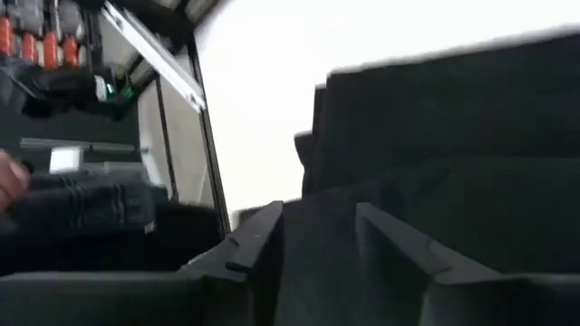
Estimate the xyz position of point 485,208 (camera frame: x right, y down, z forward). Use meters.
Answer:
(0.118, 0.027, 0.177)

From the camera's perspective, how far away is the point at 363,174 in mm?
235

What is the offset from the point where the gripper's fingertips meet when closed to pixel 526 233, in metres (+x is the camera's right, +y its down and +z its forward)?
(0.122, 0.020, 0.054)

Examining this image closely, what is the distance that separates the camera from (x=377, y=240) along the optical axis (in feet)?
0.275

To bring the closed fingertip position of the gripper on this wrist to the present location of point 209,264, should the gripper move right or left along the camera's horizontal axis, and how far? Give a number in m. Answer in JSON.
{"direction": "left", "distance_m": 0.027}

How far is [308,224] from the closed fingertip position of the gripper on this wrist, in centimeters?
15.7

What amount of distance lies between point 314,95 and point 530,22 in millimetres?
157

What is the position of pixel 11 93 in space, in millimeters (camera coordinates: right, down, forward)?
(-435, -110, 452)

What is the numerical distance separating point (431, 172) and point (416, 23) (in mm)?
109

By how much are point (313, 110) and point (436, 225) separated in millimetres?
142

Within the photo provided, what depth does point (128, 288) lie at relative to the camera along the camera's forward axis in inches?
1.34

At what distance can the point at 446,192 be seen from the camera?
19.3cm

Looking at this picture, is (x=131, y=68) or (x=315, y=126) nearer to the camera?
(x=315, y=126)

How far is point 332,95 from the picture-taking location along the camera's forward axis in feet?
0.847

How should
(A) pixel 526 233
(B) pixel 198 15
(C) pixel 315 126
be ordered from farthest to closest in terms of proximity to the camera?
(B) pixel 198 15 > (C) pixel 315 126 > (A) pixel 526 233

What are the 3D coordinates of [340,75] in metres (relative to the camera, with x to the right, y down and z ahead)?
(0.042, -0.077, 0.253)

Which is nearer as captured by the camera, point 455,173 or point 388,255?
point 388,255

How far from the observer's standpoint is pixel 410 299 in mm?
66

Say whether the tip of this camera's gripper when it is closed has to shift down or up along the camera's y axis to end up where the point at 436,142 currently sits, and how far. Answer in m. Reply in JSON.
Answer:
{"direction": "up", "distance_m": 0.034}

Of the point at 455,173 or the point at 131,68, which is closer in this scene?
the point at 455,173

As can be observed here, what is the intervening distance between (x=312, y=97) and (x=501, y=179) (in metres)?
0.163

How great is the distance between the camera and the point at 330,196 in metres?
0.251

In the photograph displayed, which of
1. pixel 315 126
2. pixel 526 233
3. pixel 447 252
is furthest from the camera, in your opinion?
pixel 315 126

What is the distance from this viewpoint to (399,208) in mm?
211

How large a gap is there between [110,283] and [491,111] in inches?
8.45

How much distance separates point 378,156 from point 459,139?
5.7 cm

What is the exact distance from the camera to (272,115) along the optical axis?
0.309 metres
